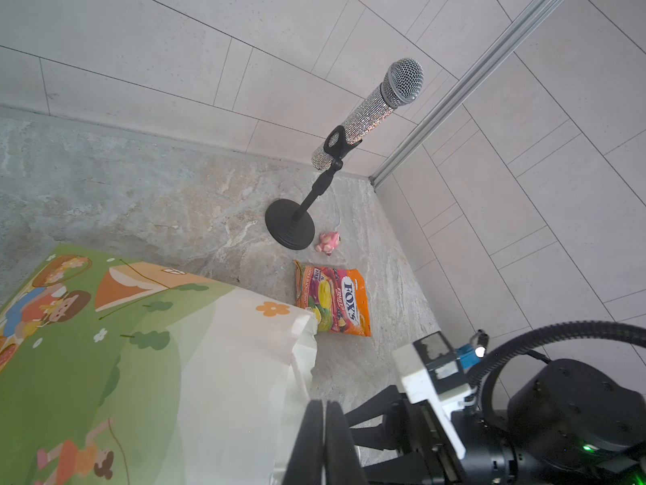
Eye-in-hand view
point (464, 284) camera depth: 74 centimetres.
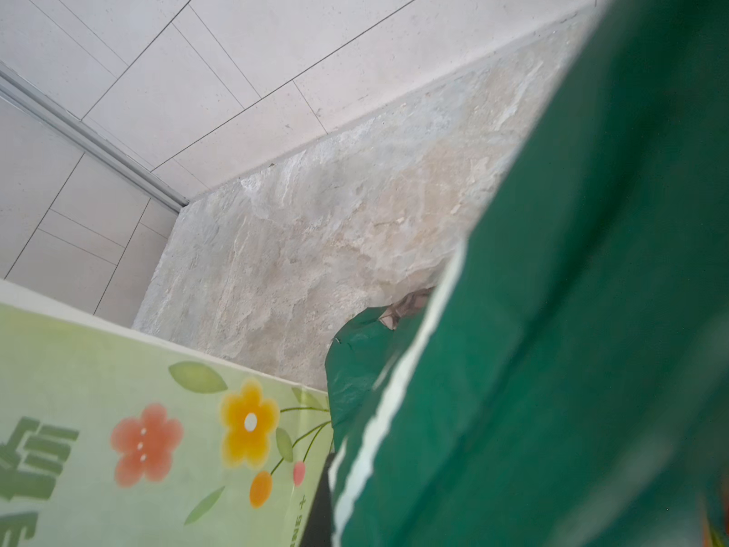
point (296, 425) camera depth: 20 centimetres.
